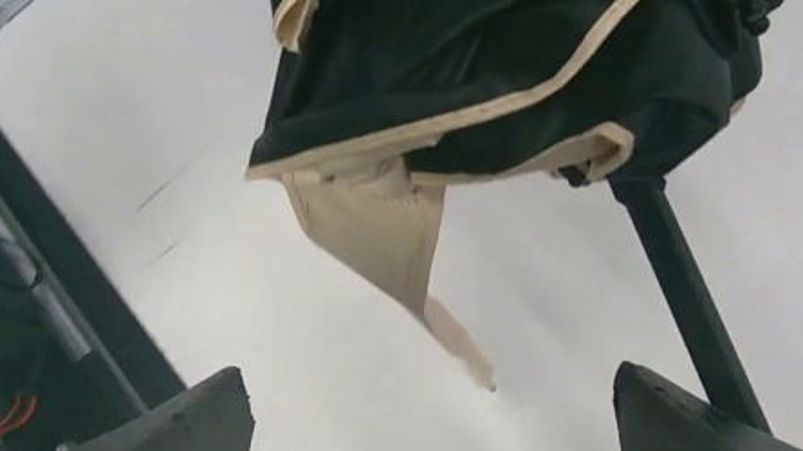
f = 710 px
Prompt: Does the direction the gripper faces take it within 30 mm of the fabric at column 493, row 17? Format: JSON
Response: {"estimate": false}

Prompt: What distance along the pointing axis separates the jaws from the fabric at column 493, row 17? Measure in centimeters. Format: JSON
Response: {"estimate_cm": 0.7}

